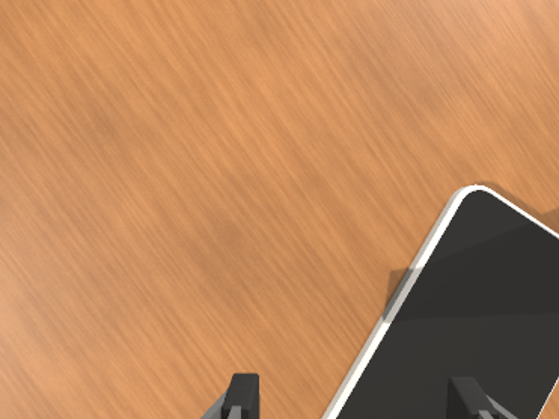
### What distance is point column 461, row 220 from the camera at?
about 15.8 cm

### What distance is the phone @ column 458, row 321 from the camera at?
about 15.7 cm

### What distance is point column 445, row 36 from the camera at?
about 16.8 cm

